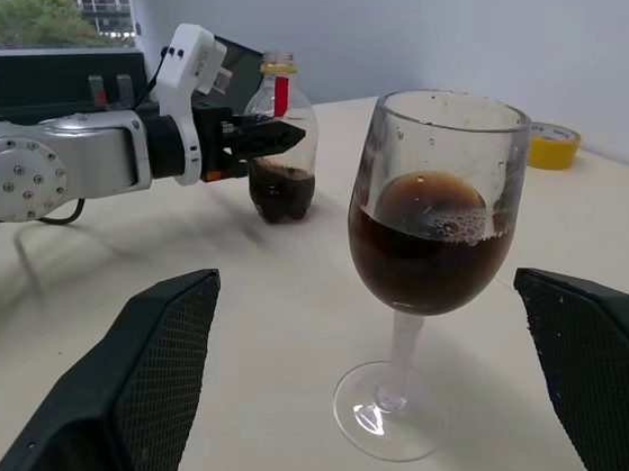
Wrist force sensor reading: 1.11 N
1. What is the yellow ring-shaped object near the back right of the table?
It is a roll of tape.
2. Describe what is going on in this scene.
A stemmed glass partly filled with dark liquid stands on a table between two black gripper fingers. Behind it, another robot arm has its gripper at a clear bottle that also holds some dark liquid.
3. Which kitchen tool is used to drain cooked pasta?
A colander
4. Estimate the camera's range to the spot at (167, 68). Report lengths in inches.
13.6 inches
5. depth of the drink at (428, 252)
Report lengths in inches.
6.9 inches
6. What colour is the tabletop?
Off-white
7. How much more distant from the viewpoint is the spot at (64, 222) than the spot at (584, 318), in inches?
13.2 inches
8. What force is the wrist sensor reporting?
1.11 N
